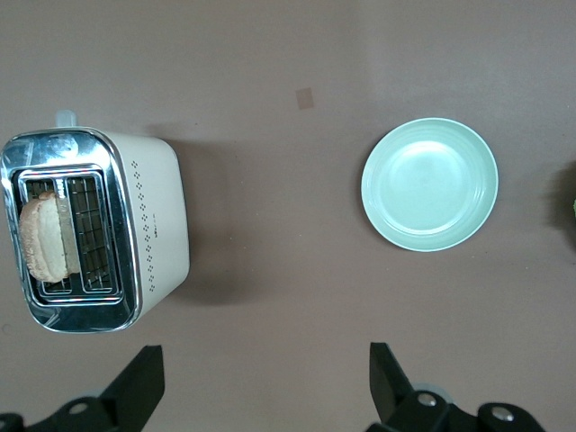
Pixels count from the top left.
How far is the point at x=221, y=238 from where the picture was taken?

Around 58.1 centimeters.

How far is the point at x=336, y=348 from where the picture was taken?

Around 59.6 centimeters.

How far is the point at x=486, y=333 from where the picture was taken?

Around 56.9 centimeters.

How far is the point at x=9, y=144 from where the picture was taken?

Around 39.6 centimeters.

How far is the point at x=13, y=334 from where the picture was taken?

Around 64.5 centimeters.

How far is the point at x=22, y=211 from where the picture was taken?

Around 37.2 centimeters.

